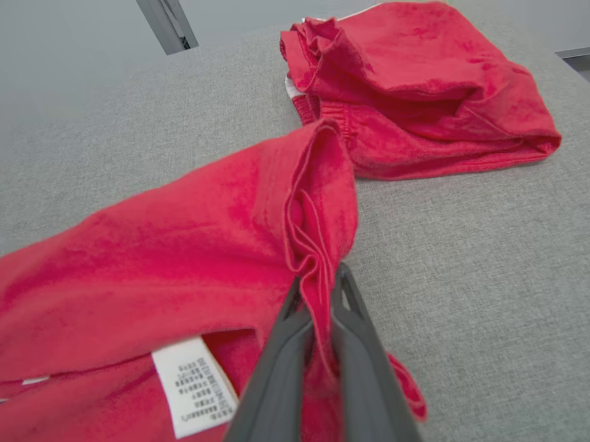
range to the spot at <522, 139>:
6.7 inches
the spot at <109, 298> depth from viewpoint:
5.0 inches
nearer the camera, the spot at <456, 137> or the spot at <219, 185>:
the spot at <219, 185>
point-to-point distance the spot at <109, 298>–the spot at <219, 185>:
2.6 inches
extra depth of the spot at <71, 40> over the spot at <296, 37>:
14.8 inches
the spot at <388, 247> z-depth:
6.3 inches
